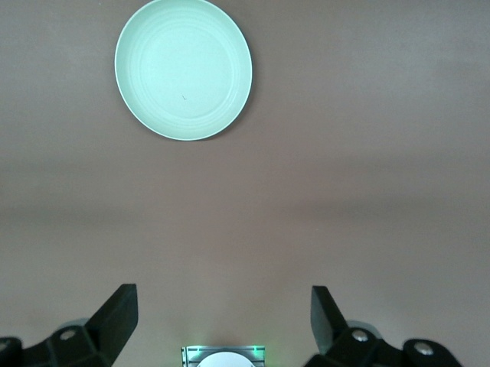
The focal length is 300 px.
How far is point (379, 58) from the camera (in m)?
0.509
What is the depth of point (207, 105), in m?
0.525
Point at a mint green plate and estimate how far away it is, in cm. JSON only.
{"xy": [182, 61], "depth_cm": 50.4}
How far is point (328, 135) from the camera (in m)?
0.547
